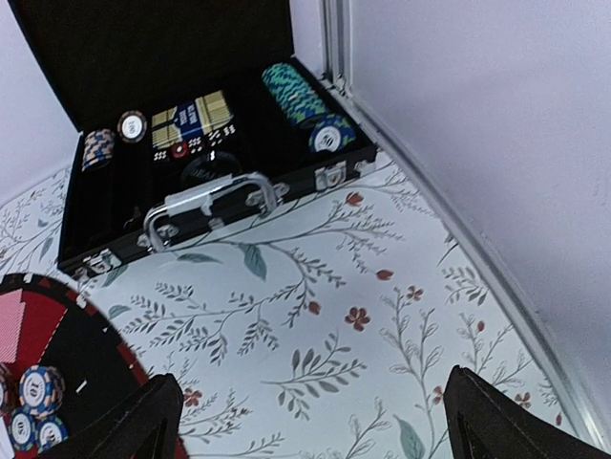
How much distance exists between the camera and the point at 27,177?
1.143 ft

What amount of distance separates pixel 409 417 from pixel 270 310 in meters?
0.120

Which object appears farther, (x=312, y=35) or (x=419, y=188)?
(x=312, y=35)

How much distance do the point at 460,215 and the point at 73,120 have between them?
0.443 m

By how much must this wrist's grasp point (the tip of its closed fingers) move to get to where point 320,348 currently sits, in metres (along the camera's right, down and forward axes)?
(0.007, 0.028, 0.114)

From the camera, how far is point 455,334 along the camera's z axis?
0.667 feet

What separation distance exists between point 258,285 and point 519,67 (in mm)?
251

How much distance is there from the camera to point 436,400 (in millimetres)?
179

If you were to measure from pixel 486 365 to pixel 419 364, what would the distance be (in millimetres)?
49

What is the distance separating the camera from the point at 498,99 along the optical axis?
0.694 feet

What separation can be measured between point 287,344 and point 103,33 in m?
0.352

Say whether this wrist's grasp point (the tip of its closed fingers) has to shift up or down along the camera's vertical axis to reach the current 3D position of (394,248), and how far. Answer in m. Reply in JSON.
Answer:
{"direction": "up", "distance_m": 0.036}

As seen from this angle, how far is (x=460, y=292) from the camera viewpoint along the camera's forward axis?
0.221m

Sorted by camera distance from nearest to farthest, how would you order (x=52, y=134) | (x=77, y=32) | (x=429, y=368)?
(x=429, y=368) < (x=77, y=32) < (x=52, y=134)

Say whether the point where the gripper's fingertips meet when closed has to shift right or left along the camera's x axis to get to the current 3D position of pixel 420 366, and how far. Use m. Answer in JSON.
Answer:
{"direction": "right", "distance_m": 0.073}

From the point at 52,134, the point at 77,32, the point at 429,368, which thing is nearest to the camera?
the point at 429,368

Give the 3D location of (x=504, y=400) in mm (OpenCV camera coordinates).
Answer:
(52, 45, 66)

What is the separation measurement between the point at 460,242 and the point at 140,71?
14.71 inches

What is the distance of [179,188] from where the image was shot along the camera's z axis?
0.929 feet

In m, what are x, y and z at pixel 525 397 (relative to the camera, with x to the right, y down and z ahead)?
(0.151, 0.117, 0.169)

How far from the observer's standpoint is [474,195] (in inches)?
11.21

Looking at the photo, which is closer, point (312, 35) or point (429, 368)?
point (429, 368)

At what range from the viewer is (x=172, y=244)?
0.258 meters

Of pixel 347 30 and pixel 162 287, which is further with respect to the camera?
pixel 347 30

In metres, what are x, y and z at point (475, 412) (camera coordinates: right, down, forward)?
(0.047, 0.051, 0.072)

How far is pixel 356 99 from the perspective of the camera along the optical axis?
1.408ft

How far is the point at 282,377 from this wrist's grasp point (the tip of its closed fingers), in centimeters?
11.5
